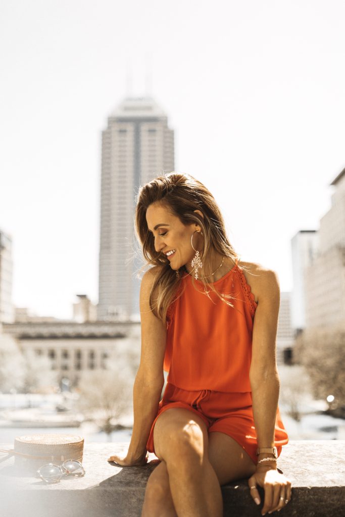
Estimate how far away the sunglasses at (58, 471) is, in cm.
136.0
